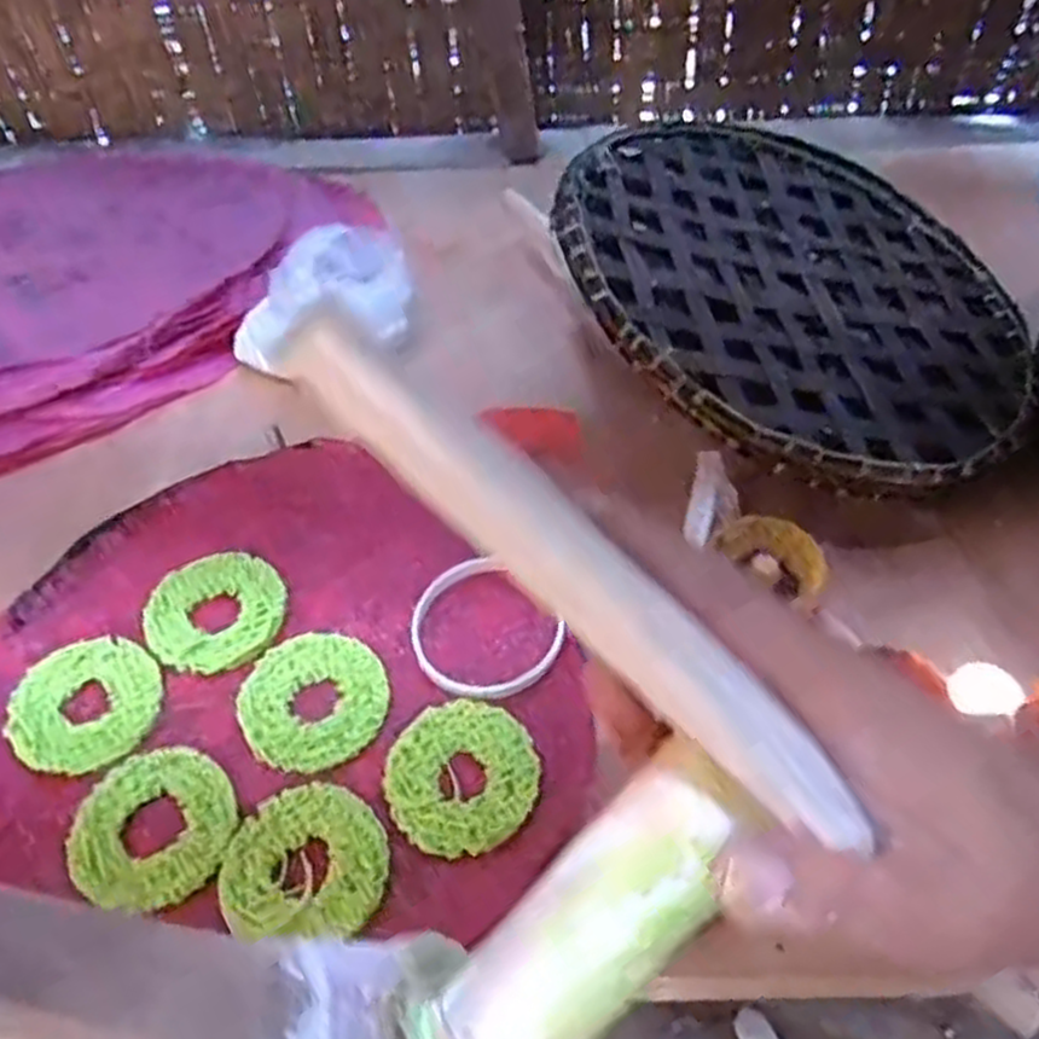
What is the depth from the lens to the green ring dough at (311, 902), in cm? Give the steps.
Edge pixels: (222, 863), (390, 862)
True span across the line of sight ≈ 8.1 cm
Apparent span = √((390 - 222)² + (863 - 862)²) = 168 px
Focal length ≈ 910 px
Depth = focal length · true span / apparent span = 910 · 8.1 / 168 = 43.9 cm
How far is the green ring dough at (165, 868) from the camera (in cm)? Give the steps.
Edge pixels: (69, 829), (236, 829)
True span across the line of sight ≈ 8.3 cm
Apparent span = 236 - 69 = 167 px
Depth = focal length · true span / apparent span = 910 · 8.3 / 167 = 45.2 cm
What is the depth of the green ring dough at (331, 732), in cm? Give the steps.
Edge pixels: (236, 701), (390, 701)
True span across the line of sight ≈ 8.4 cm
Apparent span = 390 - 236 = 154 px
Depth = focal length · true span / apparent span = 910 · 8.4 / 154 = 49.6 cm
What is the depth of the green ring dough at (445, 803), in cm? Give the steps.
Edge pixels: (461, 698), (461, 859)
True span across the line of sight ≈ 8.2 cm
Apparent span = 859 - 698 = 161 px
Depth = focal length · true span / apparent span = 910 · 8.2 / 161 = 46.3 cm
